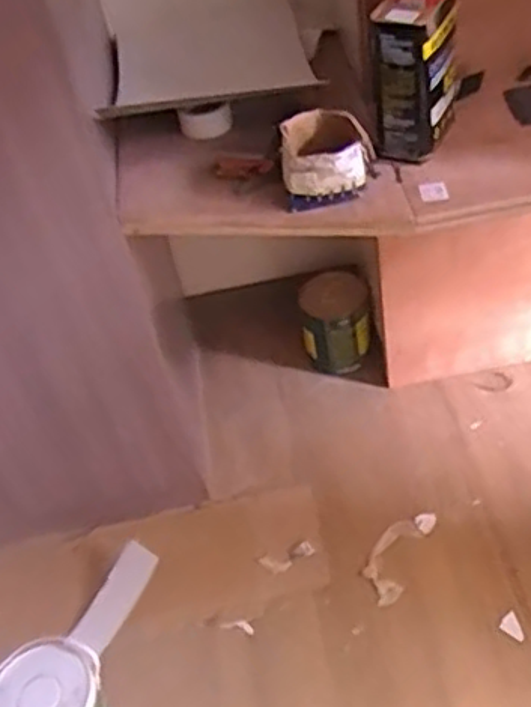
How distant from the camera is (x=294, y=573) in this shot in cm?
174.9

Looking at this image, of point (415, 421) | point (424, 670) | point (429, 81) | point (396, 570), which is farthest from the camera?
point (415, 421)

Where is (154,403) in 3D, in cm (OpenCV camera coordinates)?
(-22.4, 10.0, 175.7)

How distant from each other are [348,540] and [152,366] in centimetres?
54.1

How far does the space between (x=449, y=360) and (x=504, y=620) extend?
61.8cm

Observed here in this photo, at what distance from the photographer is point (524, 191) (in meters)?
1.301

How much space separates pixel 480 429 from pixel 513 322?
0.845ft

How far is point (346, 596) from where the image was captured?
1707 mm

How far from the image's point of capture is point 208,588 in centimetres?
173.1

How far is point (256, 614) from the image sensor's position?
169.8cm

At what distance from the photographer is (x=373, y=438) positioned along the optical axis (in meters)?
1.947

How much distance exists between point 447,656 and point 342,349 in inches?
29.55

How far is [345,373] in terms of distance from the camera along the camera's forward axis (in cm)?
206.9

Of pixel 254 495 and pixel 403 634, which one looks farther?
pixel 254 495

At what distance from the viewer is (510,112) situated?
4.633 feet

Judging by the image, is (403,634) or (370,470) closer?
(403,634)

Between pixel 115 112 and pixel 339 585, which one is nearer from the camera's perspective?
pixel 115 112

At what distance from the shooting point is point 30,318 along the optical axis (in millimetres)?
1607

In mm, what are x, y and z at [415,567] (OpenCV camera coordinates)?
(302, 428, 1729)

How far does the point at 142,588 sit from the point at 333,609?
0.377 metres

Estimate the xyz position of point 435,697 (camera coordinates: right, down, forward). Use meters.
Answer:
(0.303, 0.609, 1.545)

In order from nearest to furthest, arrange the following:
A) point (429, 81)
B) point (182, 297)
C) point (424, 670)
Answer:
point (429, 81) < point (424, 670) < point (182, 297)

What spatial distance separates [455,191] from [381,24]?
0.279 metres
